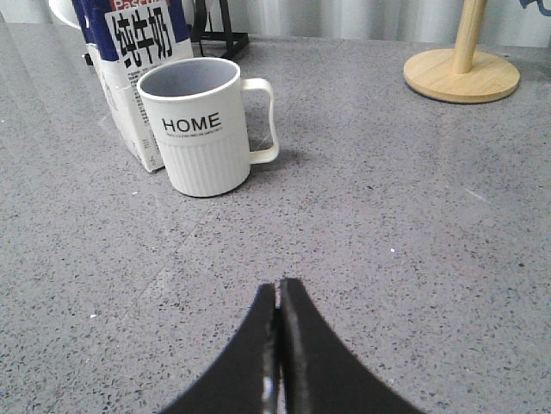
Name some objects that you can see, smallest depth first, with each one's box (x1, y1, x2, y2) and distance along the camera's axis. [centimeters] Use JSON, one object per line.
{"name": "white mug", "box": [137, 58, 279, 197], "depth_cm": 29.9}
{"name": "blue and white carton", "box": [72, 0, 193, 172], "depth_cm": 33.2}
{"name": "wooden stand", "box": [404, 0, 520, 104], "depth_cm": 47.5}
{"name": "black metal rack", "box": [190, 0, 249, 60], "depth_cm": 65.1}

